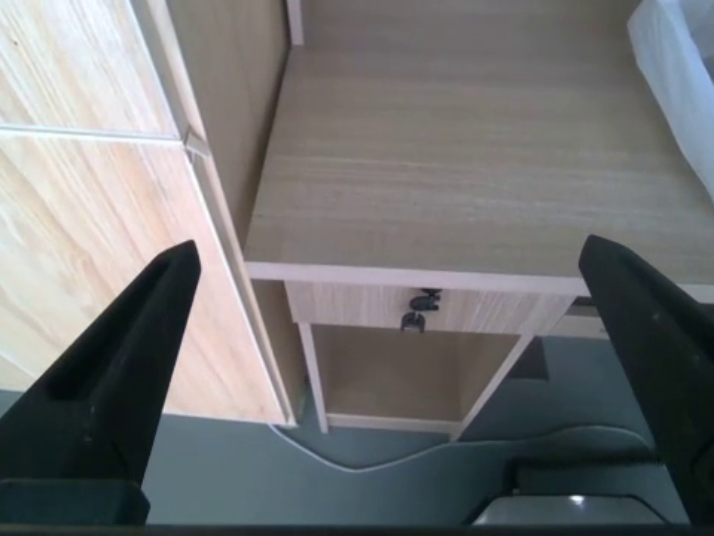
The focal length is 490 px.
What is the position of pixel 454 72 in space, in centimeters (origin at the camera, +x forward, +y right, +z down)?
(61.0, 11.9, -23.7)

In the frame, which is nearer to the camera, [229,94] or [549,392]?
[229,94]

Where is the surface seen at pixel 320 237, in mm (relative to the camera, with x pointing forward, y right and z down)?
(463, -34, -27)

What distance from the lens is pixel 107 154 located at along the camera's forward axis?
38.8 centimetres

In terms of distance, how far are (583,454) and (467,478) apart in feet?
0.87

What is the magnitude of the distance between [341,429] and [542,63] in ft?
2.67

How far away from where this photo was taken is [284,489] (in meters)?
1.02

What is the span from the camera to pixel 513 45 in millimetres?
646

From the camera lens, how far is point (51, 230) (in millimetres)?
481

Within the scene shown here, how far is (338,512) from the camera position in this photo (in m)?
1.00

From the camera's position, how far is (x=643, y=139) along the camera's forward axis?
1.813 feet

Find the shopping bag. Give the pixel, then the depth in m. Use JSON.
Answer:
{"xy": [699, 121], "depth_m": 0.460}

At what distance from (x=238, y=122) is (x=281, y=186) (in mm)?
73

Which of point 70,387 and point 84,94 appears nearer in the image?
point 70,387

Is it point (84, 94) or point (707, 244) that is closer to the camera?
point (84, 94)

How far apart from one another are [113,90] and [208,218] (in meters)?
0.14

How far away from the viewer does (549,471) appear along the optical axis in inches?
41.59

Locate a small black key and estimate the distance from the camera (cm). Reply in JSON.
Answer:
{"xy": [420, 305], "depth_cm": 49.3}

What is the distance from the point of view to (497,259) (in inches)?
17.88
